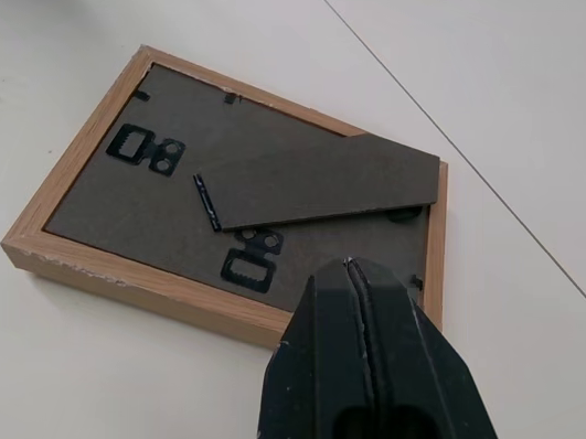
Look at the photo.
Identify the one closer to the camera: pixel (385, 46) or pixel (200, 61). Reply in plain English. Pixel (200, 61) is closer.
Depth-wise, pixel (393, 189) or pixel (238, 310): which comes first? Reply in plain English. It's pixel (238, 310).
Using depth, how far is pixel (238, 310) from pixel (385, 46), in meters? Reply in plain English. Looks like 0.230 m.
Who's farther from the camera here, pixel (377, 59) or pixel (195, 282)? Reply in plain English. Looks like pixel (377, 59).
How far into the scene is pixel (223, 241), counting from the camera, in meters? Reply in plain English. Depth: 0.175 m.
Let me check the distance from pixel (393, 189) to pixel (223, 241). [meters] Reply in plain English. Close to 0.087 m.
